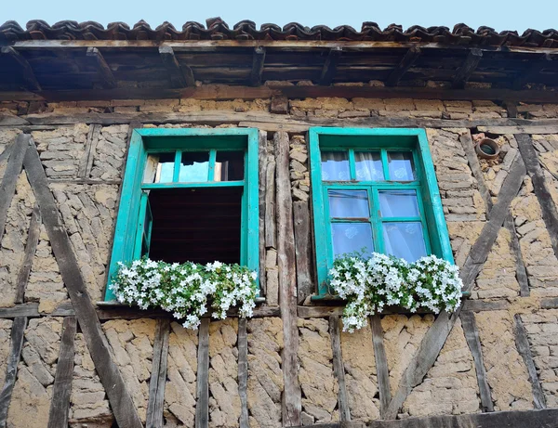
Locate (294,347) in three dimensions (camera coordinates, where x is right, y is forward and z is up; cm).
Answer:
(12, 388, -102)

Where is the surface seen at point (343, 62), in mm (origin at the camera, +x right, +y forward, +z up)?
(646, 5082, 1516)

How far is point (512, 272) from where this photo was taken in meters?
4.30

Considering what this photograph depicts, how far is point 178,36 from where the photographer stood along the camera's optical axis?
4.74 meters

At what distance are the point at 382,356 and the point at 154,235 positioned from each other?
421cm

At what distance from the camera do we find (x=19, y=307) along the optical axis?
394 centimetres

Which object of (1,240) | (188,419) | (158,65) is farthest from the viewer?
(158,65)

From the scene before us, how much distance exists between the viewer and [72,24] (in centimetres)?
468

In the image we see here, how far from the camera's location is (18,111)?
511cm

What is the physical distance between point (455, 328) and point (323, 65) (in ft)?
9.13

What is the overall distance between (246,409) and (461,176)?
2.87m

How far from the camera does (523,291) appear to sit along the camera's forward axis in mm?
4227

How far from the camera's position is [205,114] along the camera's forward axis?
5.04m

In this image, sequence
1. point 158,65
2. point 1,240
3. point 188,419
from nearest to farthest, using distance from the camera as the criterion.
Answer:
point 188,419
point 1,240
point 158,65

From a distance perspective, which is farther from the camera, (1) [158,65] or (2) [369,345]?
(1) [158,65]

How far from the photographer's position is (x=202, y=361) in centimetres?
377

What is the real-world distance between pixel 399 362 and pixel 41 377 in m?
2.65

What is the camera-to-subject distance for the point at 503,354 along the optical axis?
13.0ft

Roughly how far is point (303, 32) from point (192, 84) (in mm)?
1258

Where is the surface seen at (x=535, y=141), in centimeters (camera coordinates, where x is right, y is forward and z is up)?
(258, 512, 73)

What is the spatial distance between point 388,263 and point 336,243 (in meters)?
0.56

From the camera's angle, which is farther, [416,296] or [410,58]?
[410,58]

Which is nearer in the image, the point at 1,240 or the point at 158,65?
the point at 1,240
